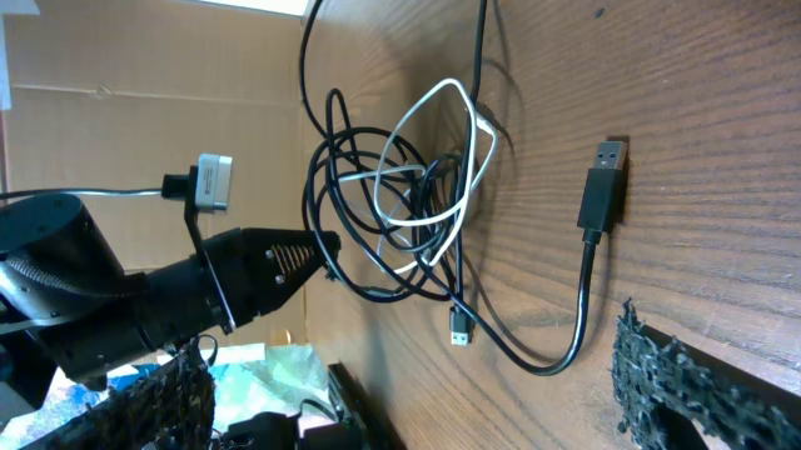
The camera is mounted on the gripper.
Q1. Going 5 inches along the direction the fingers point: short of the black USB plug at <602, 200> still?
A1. No

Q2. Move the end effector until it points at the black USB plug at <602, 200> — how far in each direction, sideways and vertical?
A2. 3.4 inches to the right, 0.4 inches up

